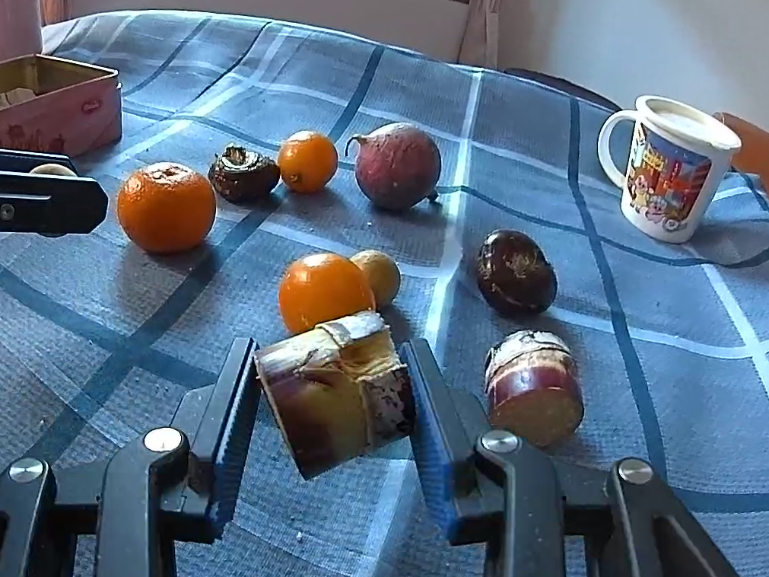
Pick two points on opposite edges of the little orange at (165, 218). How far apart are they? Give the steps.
True size ~ 4.2 cm
Edges: (165, 162), (165, 253)
Size in the image = 253 - 162 = 91 px
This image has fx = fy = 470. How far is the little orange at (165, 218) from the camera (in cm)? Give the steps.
Distance from the camera = focal length * true size / size in the image = 470 * 4.2 / 91 = 21.7 cm
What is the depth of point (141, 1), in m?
1.159
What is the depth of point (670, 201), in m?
0.287
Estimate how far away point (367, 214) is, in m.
0.267
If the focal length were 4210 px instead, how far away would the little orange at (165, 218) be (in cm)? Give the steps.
Distance from the camera = focal length * true size / size in the image = 4210 * 4.2 / 91 = 194.3 cm
